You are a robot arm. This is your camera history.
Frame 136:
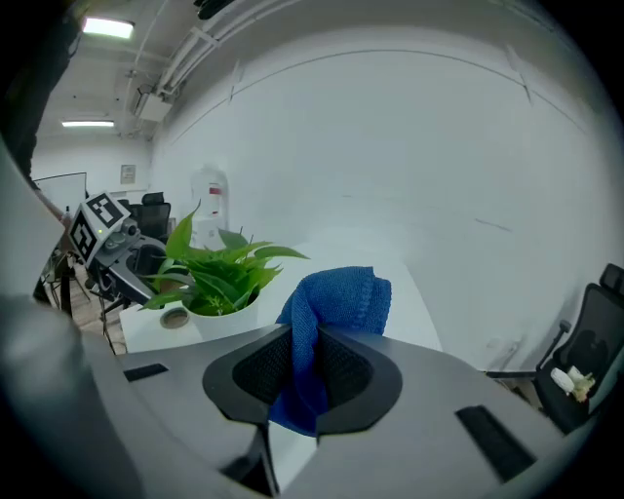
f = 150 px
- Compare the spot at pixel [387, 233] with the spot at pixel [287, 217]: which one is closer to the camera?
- The spot at pixel [387, 233].
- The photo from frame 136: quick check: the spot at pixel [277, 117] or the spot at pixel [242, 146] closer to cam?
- The spot at pixel [277, 117].
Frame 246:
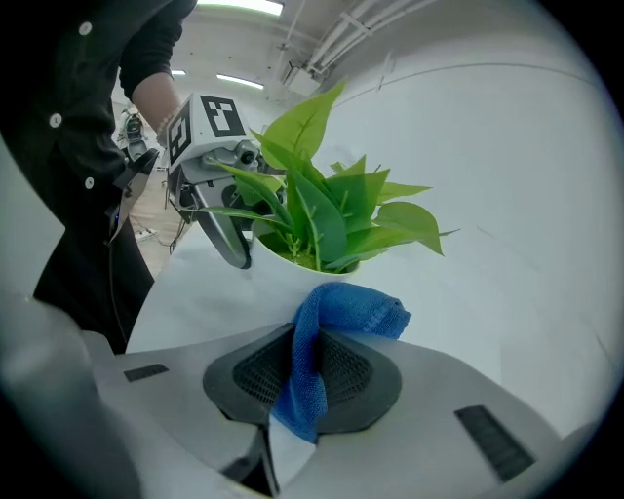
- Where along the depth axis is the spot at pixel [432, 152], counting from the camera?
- Roughly 0.591 m.
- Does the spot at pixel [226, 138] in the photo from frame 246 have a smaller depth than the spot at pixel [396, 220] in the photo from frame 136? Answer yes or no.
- Yes.
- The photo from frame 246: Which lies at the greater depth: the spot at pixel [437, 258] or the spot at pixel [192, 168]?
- The spot at pixel [437, 258].
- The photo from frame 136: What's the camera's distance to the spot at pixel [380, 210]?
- Roughly 0.722 m.
